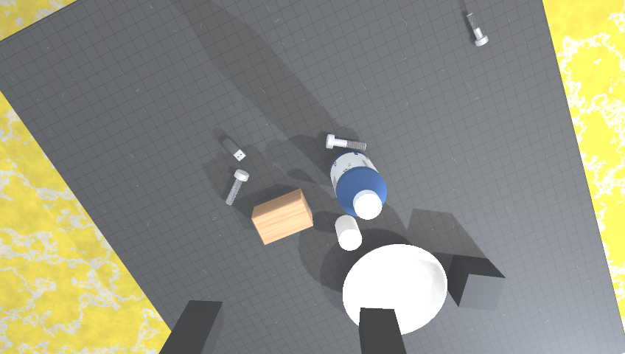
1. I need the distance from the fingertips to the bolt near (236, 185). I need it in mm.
The separation between the fingertips and the bolt near (236, 185) measures 406 millimetres.
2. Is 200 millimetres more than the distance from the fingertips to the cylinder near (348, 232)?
No.
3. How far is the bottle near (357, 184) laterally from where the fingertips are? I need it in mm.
The lateral move that lines the hand up with the bottle near (357, 184) is 50 millimetres right.
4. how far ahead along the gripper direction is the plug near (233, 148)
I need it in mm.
To be level with the plug near (233, 148), the gripper must still advance 388 millimetres.
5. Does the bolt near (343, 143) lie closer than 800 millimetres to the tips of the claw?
Yes.
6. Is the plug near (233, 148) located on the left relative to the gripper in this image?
Yes.
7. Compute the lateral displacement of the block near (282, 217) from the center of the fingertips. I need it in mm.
Lining my fingers up with the block near (282, 217) takes a sideways move of 44 millimetres left.
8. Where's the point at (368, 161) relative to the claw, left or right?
In this image, the point at (368, 161) sits on the gripper's right.
